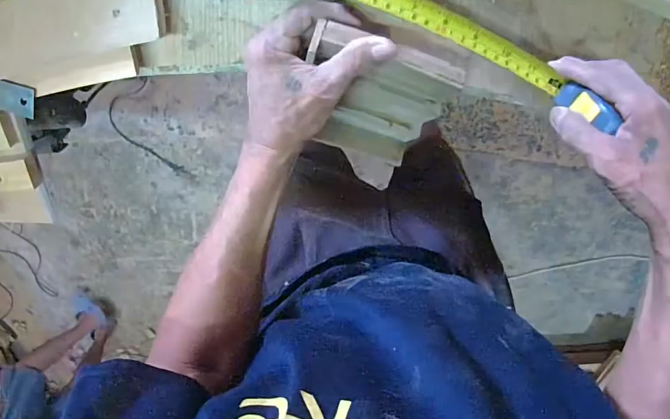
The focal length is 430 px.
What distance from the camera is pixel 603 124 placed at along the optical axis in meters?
0.27

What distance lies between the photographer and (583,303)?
4.995 ft

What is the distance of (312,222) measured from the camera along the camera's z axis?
1.728 ft

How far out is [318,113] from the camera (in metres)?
0.32

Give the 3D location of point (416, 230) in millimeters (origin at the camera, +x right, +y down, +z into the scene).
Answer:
(110, 26, 576)

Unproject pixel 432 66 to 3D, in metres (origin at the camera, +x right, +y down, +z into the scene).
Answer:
(0.076, -0.112, 0.318)

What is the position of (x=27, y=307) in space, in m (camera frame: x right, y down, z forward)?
(-1.564, 0.460, 1.759)

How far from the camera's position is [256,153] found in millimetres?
337

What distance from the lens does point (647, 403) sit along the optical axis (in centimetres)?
24.4

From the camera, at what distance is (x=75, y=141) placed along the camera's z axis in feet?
4.20

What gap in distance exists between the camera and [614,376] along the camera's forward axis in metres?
0.30

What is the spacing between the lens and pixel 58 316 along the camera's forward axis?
1.75 metres
